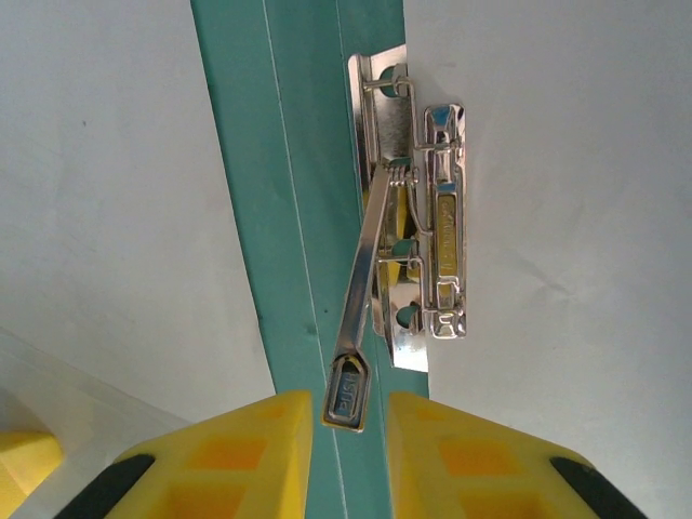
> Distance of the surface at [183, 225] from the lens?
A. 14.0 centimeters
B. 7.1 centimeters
A
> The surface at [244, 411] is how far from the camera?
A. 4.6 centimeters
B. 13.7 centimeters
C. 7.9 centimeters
C
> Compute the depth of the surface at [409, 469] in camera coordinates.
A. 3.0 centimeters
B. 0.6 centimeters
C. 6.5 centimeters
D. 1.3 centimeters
C
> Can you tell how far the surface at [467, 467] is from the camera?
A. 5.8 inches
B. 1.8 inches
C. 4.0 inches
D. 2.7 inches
D
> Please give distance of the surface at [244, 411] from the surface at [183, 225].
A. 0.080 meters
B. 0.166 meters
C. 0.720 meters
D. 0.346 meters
A
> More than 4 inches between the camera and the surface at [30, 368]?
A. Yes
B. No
A
